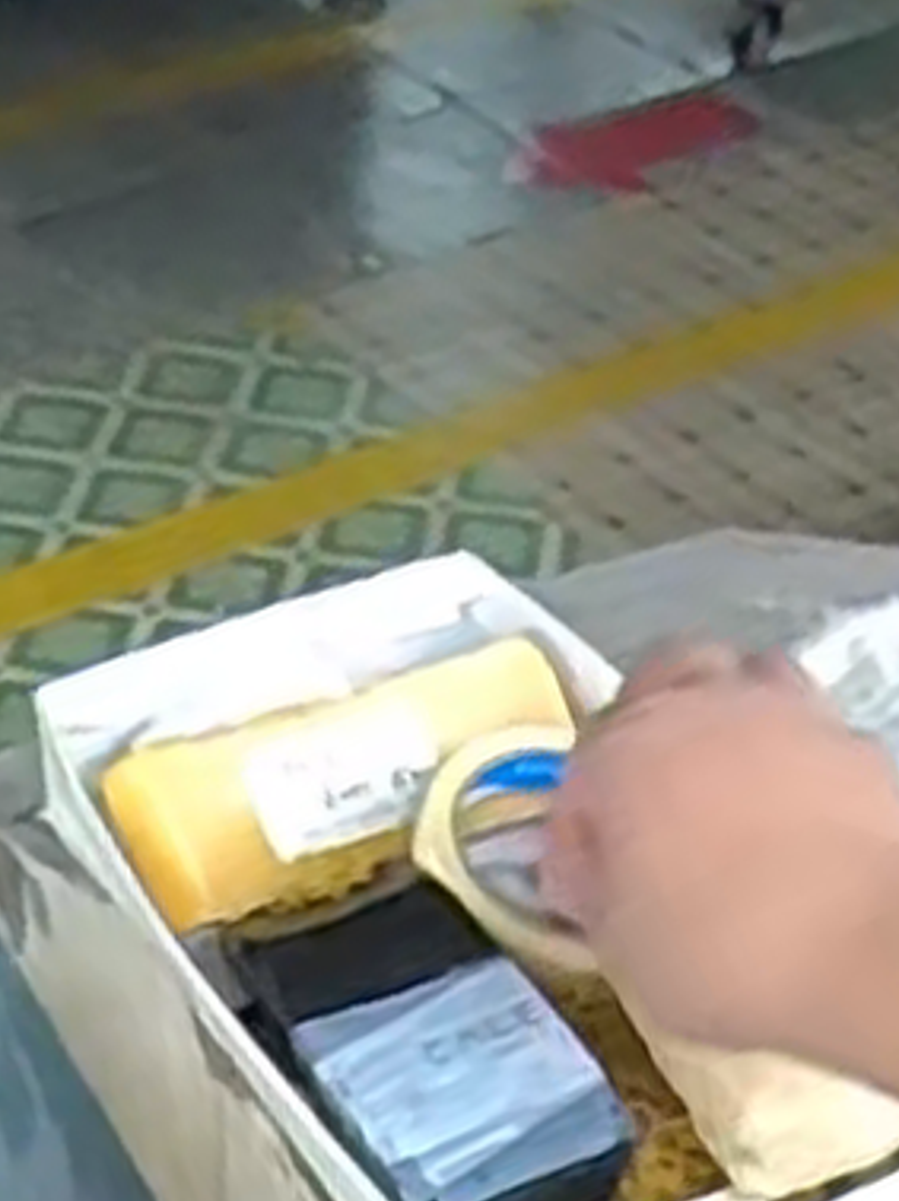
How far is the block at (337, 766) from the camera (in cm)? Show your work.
Endpoints: (122, 853), (575, 719)
True size: about 16.0 cm
Size in pixels = sqrt((575 - 122)^2 + (853 - 719)^2) = 472 px
Focal length: about 2250 px
Depth = focal length * true size / size in pixels = 2250 * 16.0 / 472 = 76.3 cm
